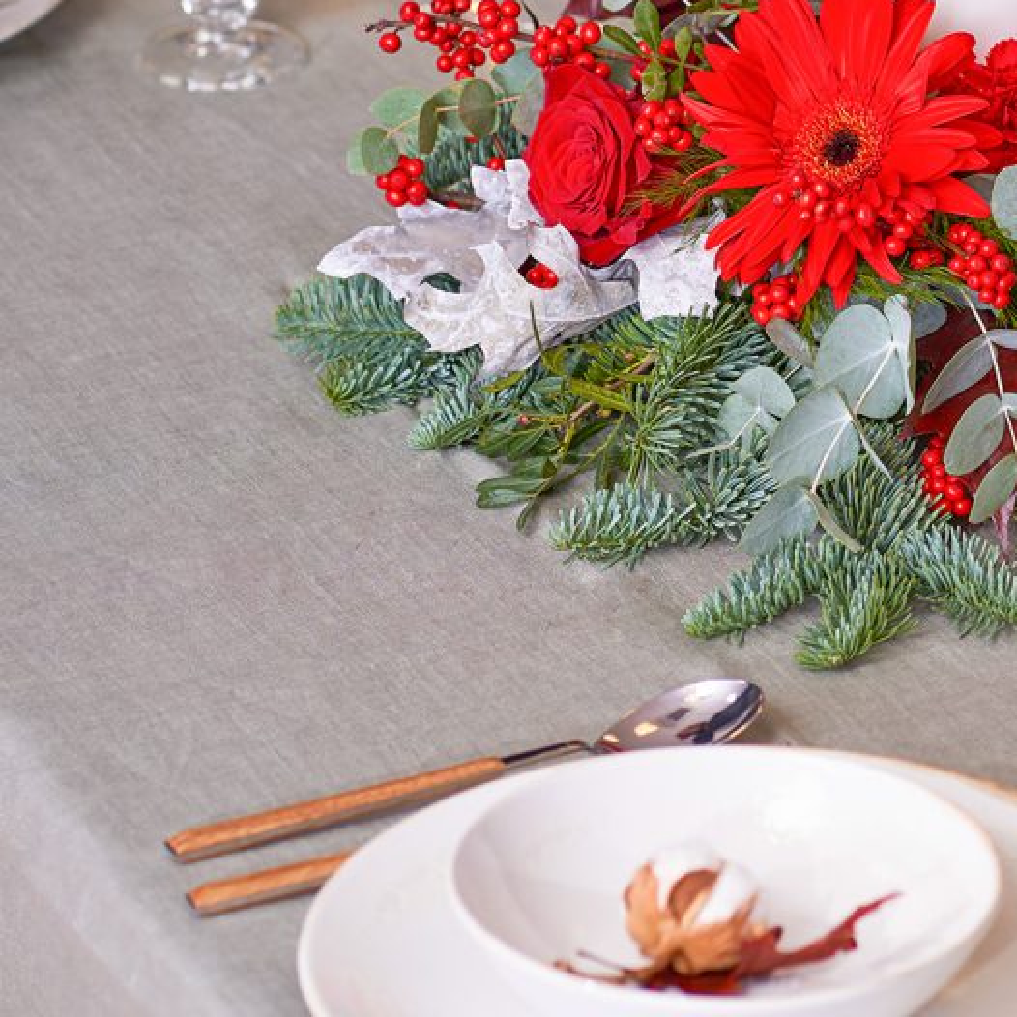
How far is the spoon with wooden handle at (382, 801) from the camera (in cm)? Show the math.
Opposite edges: (178, 861), (764, 692)
True span: about 19.7 cm
Span in the image = sqrt((764 - 178)^2 + (861 - 692)^2) = 610 px
Focal length: about 5370 px
Distance from the camera = focal length * true span / span in the image = 5370 * 19.7 / 610 = 173.4 cm
